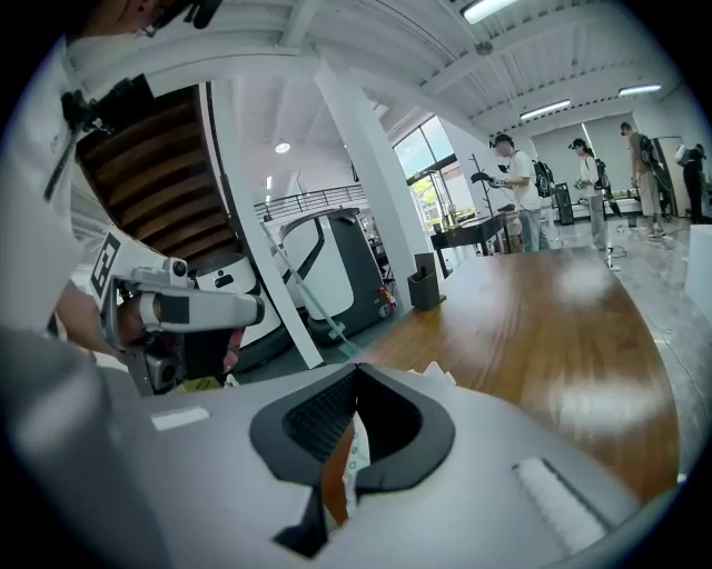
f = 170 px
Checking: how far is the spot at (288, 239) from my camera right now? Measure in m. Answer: Depth: 1.22 m.
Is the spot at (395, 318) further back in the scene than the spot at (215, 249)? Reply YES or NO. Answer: NO
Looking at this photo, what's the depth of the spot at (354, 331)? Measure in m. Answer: That's 1.28 m.
